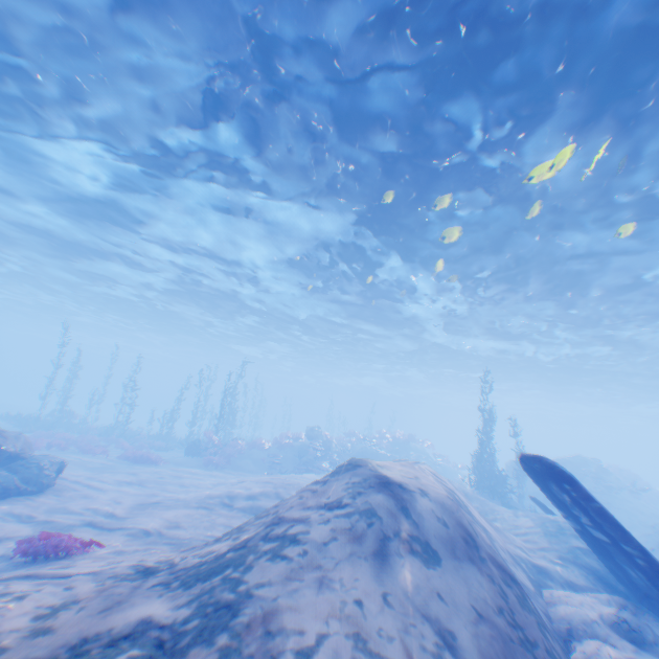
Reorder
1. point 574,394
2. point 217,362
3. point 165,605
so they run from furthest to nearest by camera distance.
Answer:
point 217,362
point 574,394
point 165,605

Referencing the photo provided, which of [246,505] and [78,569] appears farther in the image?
[246,505]

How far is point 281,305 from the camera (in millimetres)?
27858

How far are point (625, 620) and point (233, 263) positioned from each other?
21.3 metres

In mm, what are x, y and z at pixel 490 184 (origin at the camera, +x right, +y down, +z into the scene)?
(5612, -5069, 11702)

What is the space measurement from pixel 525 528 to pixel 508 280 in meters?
11.9

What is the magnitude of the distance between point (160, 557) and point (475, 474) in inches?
711

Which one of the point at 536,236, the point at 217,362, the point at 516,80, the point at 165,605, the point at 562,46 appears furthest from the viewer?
the point at 217,362

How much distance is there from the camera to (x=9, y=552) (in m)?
7.25

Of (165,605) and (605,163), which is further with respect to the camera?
(605,163)

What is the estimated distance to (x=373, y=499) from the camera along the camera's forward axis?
497cm

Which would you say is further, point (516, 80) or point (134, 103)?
point (134, 103)

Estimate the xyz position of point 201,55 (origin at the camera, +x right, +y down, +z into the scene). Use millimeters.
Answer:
(-3432, -7326, 8958)

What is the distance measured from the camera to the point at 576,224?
1294 centimetres

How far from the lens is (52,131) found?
1253 cm

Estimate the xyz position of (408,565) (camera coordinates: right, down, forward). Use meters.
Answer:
(0.97, 2.88, 4.09)

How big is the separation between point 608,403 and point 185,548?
57774 millimetres

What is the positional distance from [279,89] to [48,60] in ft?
22.5

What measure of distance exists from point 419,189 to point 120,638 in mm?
13448

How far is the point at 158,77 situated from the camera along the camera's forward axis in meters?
9.77

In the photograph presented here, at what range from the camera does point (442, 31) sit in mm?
7584

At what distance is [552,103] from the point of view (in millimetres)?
8710

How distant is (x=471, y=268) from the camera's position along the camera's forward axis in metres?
17.3
